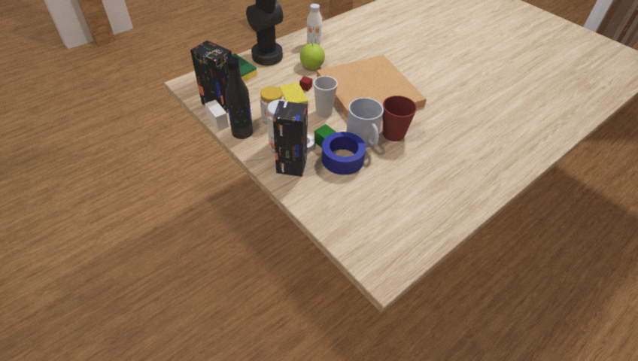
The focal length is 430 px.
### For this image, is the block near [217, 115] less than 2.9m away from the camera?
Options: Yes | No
Yes

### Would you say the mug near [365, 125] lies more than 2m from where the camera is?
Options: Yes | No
No

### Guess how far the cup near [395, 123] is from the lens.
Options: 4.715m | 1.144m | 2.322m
1.144m

